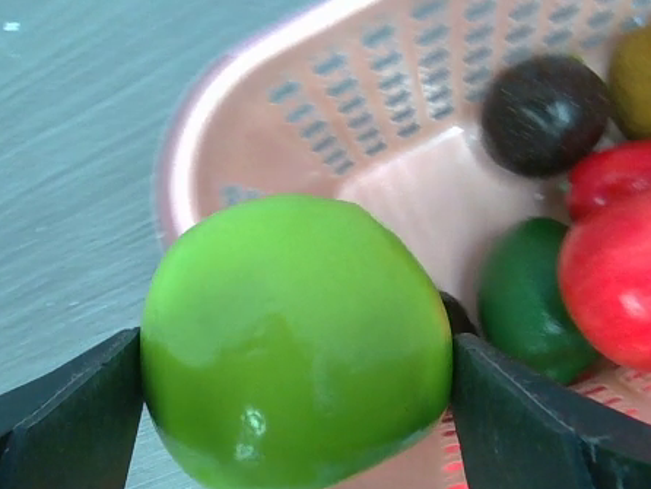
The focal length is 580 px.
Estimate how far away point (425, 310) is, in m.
0.130
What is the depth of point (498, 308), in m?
0.290
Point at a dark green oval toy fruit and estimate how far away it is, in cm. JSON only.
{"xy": [548, 104], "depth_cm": 28.3}
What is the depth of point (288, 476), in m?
0.119
